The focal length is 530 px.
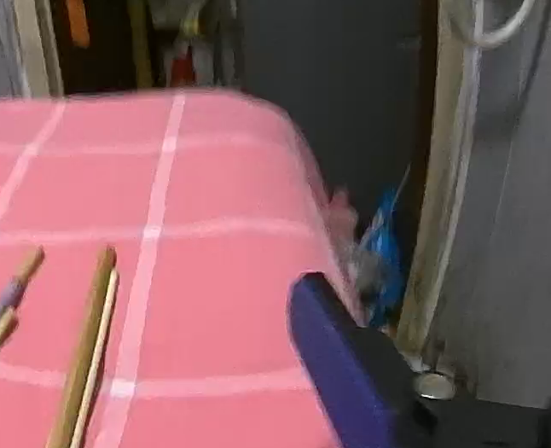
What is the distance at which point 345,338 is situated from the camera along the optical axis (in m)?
0.098

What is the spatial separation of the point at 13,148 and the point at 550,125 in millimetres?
769

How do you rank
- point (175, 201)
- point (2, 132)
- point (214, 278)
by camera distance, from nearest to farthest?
point (214, 278)
point (175, 201)
point (2, 132)

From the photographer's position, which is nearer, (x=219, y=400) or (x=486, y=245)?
(x=219, y=400)

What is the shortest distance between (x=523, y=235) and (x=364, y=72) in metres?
0.554

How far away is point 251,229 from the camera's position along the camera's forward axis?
300 millimetres

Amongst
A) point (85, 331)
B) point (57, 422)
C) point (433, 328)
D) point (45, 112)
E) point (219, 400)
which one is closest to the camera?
point (57, 422)

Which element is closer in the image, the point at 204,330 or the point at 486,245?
the point at 204,330

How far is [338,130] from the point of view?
4.154 ft

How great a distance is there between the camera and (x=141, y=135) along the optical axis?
1.285 ft

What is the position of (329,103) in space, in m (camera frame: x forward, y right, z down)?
(1.226, 0.135, -0.278)

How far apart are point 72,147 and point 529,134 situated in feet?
2.489

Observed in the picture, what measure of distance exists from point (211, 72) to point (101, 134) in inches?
55.78

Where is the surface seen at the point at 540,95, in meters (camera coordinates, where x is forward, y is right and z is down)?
(0.778, 0.455, -0.184)

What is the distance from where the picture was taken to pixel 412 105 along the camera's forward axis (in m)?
1.264

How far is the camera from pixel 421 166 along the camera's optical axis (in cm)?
103.4

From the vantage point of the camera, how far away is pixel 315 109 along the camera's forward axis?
1.228 metres

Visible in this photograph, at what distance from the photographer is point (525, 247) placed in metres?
0.864

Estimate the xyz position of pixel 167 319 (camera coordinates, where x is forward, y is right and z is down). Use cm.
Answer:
(24.4, -4.9, 4.6)

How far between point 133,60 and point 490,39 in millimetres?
1205

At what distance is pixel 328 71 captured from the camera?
1.186m

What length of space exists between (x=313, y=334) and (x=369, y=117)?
120.5 cm

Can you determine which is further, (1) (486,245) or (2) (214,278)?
(1) (486,245)
